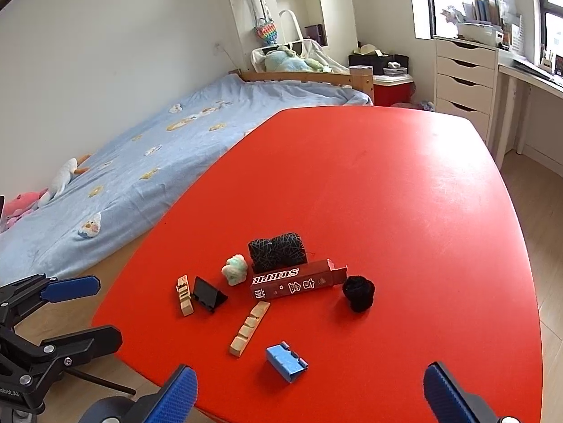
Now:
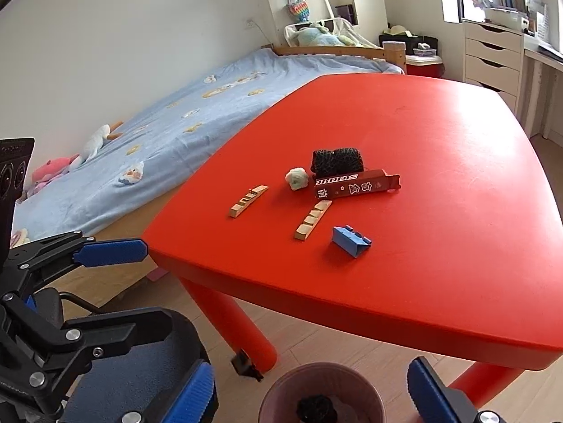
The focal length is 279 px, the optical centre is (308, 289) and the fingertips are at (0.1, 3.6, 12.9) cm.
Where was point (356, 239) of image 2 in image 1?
[291, 362]
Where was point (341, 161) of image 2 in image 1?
[280, 252]
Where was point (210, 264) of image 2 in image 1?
[146, 372]
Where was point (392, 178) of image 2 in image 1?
[338, 272]
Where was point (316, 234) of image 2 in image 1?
[251, 349]
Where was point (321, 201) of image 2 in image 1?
[258, 303]
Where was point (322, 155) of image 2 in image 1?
[258, 247]
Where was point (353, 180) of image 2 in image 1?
[293, 277]
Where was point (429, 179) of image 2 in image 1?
[385, 260]
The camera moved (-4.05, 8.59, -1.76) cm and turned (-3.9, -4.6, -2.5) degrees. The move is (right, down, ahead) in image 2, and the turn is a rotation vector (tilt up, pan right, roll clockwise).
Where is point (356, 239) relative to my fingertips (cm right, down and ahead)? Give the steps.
In image 1: (291, 362)
Lens distortion: small
With the camera's turn undone = (291, 362) rotated by (3.9, 4.6, 2.5) degrees = (311, 342)
Shift in y = 342 - 239 = 103 px
Pixels from centre = 342 - 289 = 53 px
Depth = (focal length * move down - pixels from centre * move ahead) / shift = (279 * 8.59 - 53 * (-1.76)) / 103 = (2396.61 - (-93.28)) / 103 = 2489.89 / 103 = 24.2 cm
Right of the camera ≈ 4.3 cm
Down from the camera ≈ -4.5 cm
From the fingertips = (right, down, depth) - fingertips = (4.3, -4.5, 24.2) - (0.1, 3.6, 12.9) = (4.2, -8.1, 11.3) cm
Between the fingers? no
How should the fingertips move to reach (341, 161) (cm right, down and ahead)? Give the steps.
In image 1: (280, 252)
Lens distortion: too large to triangulate
Depth by eye ≈ 28.3 cm
Right of the camera ≈ 3.6 cm
Down from the camera ≈ -14.1 cm
From the fingertips = (right, down, depth) - fingertips = (3.6, -14.1, 28.3) - (0.1, 3.6, 12.9) = (3.5, -17.7, 15.4) cm
Between the fingers? no
